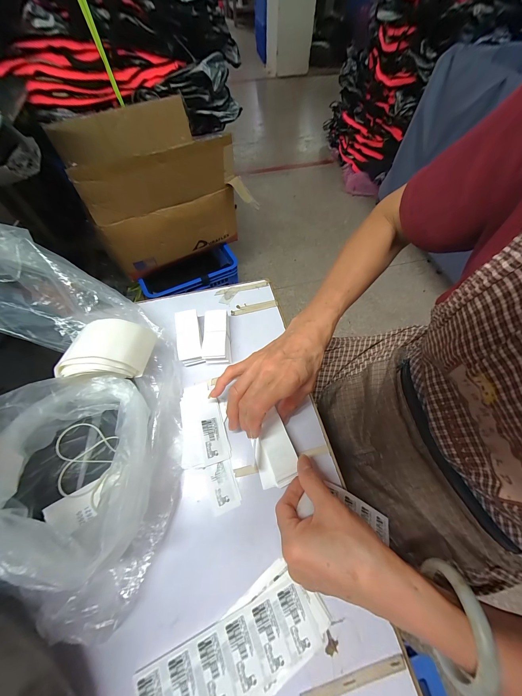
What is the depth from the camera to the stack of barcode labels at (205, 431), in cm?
29.8
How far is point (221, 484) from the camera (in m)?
0.27
